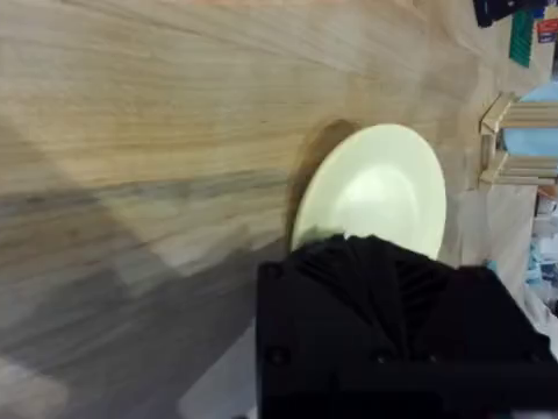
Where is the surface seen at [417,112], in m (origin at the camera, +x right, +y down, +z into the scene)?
(0.100, -0.070, 0.316)

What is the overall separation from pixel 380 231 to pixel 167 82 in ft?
0.455

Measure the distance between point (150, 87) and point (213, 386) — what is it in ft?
0.363

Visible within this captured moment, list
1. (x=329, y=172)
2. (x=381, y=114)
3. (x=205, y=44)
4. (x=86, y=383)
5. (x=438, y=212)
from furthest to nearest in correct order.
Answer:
(x=381, y=114), (x=438, y=212), (x=329, y=172), (x=205, y=44), (x=86, y=383)

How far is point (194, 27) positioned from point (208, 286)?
0.088m

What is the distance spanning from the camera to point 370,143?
210mm

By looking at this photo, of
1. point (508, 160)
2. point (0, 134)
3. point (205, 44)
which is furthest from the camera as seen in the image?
point (508, 160)

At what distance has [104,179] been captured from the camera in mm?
112

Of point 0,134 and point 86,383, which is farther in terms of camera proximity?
point 86,383

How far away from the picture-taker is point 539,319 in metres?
1.852

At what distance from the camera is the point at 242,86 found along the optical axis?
0.155m

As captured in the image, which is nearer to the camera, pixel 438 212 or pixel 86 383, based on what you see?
pixel 86 383

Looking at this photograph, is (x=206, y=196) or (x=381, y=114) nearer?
(x=206, y=196)

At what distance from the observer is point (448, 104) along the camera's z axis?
0.378 m

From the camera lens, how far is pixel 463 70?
0.405 m

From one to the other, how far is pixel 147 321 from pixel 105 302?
18 millimetres

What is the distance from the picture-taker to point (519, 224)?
34.74 inches

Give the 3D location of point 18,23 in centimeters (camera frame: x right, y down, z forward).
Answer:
(-5.8, -4.1, 9.1)

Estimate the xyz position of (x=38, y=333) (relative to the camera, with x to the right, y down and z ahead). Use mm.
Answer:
(-60, 31, 101)

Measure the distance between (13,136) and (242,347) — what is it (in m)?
0.117

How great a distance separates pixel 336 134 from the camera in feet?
0.709

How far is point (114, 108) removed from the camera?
11.3 cm
